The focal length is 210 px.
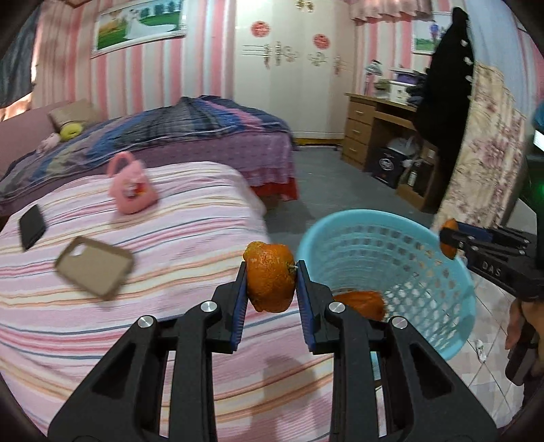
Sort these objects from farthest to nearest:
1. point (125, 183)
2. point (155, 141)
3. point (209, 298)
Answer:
1. point (155, 141)
2. point (125, 183)
3. point (209, 298)

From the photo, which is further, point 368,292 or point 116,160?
point 368,292

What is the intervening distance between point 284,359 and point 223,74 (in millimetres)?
2942

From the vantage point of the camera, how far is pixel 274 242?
3.302 feet

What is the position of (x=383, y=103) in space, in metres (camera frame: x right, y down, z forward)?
(0.960, -0.979, 1.441)

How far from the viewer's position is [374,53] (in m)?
1.775

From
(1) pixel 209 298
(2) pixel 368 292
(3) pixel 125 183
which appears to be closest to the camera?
(1) pixel 209 298

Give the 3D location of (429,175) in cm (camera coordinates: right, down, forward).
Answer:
(116.5, -30.4, 120.8)

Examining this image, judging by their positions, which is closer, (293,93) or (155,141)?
(155,141)

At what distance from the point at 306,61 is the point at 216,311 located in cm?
263.7

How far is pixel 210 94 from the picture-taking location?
2.334 m

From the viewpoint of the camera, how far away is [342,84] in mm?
2200

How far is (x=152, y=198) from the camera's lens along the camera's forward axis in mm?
297

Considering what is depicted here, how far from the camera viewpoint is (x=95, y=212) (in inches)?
11.16

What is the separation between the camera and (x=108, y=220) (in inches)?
10.74

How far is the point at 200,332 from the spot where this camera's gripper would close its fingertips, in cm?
7.5

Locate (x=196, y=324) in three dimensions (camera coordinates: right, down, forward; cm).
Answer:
(-2.6, 3.8, 6.3)

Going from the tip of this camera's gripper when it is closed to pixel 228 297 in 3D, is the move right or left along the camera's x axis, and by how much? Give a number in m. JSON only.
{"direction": "left", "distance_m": 0.018}

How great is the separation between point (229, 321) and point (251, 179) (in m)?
0.928

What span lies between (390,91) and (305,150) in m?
1.204

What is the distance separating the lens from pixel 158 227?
0.258 meters

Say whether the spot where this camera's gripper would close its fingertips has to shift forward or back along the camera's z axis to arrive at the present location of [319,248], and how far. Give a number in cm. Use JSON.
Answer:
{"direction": "forward", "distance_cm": 14.0}

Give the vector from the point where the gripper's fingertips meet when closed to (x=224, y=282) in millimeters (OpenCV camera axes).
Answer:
(-47, 32, 70)

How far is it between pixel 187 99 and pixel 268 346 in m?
2.711

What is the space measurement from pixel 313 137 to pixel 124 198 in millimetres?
2552

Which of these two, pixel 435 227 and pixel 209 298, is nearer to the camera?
pixel 209 298

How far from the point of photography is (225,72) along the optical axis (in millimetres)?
2233
